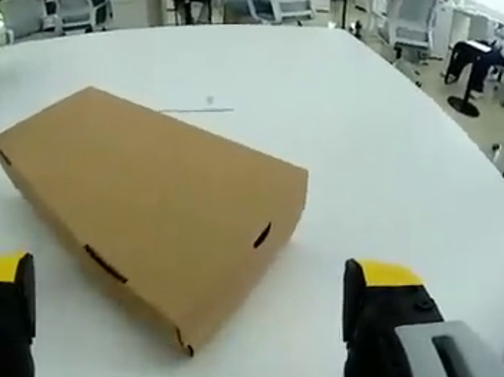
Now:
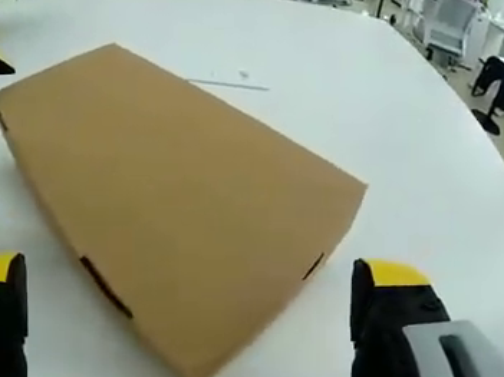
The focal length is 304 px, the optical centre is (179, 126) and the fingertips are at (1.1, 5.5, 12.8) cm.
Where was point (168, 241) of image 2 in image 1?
[149, 227]
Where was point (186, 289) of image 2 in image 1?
[166, 258]
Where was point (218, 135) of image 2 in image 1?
[183, 148]
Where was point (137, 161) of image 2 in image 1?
[120, 175]
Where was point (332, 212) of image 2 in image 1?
[284, 198]
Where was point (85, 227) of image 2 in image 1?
[85, 224]
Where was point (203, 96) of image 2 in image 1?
[170, 122]
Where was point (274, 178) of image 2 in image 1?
[230, 175]
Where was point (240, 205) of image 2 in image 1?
[203, 197]
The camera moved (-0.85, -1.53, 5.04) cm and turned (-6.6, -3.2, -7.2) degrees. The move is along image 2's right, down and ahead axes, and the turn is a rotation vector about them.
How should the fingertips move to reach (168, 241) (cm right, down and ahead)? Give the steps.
In image 1: (149, 227)
Lens distortion: small
Corrected for the turn = (149, 227) rotated by (6.6, 3.2, 7.2) degrees = (157, 186)
Parallax in y = 186 − 241 = -55 px
Pixels from centre = 186 − 126 = 60 px
Depth = (focal length × move down − pixels from centre × move ahead) ÷ parallax = (304 × (-1.53) − 60 × 5.04) ÷ (-55) = (-465.12 − 302.4) ÷ (-55) = -767.52 ÷ (-55) = 14.0 cm
Right of the camera ≈ -0.5 cm
Down from the camera ≈ 5.6 cm
From the fingertips = (right, down, depth) − fingertips = (-0.5, 5.6, 14.0) − (1.1, 5.5, 12.8) = (-1.6, 0.1, 1.2) cm
Between the fingers? maybe
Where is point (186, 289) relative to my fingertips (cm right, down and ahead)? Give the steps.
In image 1: (166, 258)
Lens distortion: too large to triangulate
Depth by eye ≈ 12.0 cm
Right of the camera ≈ 0.3 cm
Down from the camera ≈ 7.2 cm
From the fingertips = (right, down, depth) − fingertips = (0.3, 7.2, 12.0) − (1.1, 5.5, 12.8) = (-0.8, 1.7, -0.8) cm
Between the fingers? maybe
